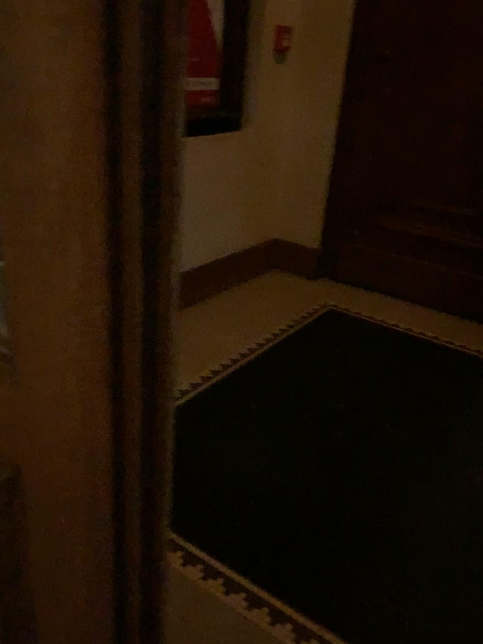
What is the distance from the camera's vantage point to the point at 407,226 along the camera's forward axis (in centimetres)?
368

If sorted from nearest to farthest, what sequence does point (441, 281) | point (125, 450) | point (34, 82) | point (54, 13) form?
point (54, 13)
point (34, 82)
point (125, 450)
point (441, 281)

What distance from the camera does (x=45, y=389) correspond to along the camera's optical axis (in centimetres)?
67

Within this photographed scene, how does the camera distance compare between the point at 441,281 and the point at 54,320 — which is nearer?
the point at 54,320

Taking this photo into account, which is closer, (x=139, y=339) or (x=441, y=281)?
(x=139, y=339)

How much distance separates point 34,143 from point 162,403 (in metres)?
0.28

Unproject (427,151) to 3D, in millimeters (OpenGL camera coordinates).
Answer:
(1110, 1018, -3472)

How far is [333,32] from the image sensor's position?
138 inches

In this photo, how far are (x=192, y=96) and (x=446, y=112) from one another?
4.81ft

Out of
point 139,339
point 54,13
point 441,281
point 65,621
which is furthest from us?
point 441,281

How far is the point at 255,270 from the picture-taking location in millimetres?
4015

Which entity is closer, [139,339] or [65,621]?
[139,339]

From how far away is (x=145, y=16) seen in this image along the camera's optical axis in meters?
0.44

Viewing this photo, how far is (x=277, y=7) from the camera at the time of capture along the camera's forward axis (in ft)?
11.2

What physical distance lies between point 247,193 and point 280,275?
64 centimetres

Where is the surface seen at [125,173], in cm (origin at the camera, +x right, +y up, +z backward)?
(-10, 13, -50)

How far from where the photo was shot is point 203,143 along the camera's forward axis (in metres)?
3.22

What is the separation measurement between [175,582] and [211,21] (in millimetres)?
2739

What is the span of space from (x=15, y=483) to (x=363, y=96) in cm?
338

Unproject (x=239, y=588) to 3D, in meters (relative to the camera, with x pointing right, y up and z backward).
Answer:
(-0.01, -0.76, -1.69)

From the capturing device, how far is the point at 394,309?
3693mm

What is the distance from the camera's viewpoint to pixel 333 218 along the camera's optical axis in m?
3.94

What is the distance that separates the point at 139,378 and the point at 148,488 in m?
0.15
